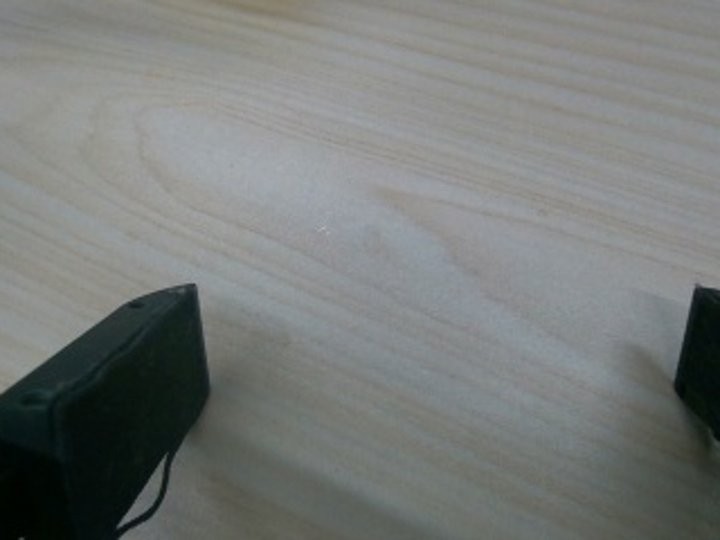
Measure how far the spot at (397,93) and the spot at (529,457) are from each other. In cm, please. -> ~9.6 centimeters
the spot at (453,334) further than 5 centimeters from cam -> yep
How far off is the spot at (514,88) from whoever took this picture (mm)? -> ~130 millimeters
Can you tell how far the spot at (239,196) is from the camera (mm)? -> ~120 millimeters
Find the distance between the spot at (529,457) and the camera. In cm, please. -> ~8.8 centimeters
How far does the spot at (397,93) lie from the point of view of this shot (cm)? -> ~13.3 centimeters
